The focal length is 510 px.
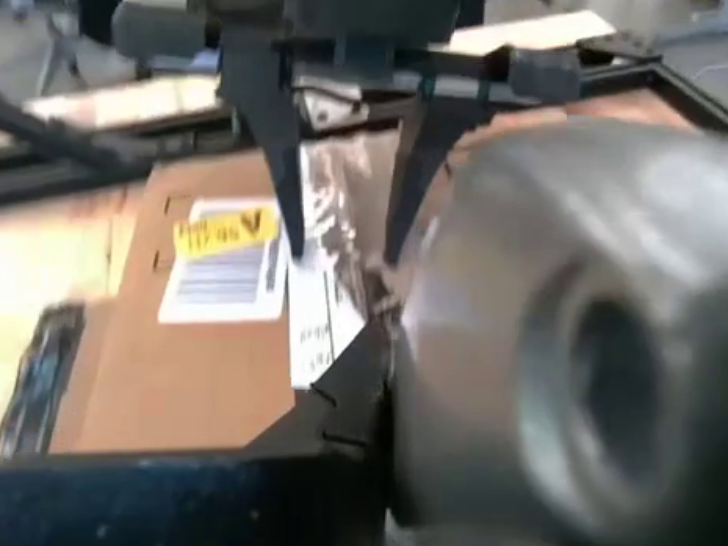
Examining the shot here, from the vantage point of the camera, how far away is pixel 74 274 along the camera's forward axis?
37.2 centimetres

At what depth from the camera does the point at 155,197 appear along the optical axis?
0.883ft

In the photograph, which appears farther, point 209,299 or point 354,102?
point 354,102

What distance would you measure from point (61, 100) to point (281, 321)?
0.482 meters

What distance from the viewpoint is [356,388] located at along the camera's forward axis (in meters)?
0.078

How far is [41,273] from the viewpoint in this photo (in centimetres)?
37.5

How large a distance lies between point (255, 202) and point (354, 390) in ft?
0.657

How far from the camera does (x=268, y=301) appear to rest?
225 mm

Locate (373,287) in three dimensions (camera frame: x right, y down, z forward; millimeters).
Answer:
(4, 6, 227)

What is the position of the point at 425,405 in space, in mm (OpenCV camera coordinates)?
(9, 19, 73)

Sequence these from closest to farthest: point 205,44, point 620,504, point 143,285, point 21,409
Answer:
point 620,504 → point 205,44 → point 143,285 → point 21,409

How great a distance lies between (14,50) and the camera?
2.383 m

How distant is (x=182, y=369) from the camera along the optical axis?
0.683 feet

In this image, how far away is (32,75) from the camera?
2189mm

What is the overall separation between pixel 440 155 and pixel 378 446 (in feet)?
0.560

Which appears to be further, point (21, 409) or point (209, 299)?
point (21, 409)

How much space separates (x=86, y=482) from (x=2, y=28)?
131.12 inches

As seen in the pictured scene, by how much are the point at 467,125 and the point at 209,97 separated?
388 mm

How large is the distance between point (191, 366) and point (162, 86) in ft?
1.451

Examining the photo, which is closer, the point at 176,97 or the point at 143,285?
the point at 143,285

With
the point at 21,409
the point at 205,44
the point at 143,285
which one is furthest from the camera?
the point at 21,409

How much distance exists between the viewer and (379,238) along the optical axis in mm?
243

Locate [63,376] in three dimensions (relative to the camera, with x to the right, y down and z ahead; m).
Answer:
(-0.177, 0.061, 0.308)
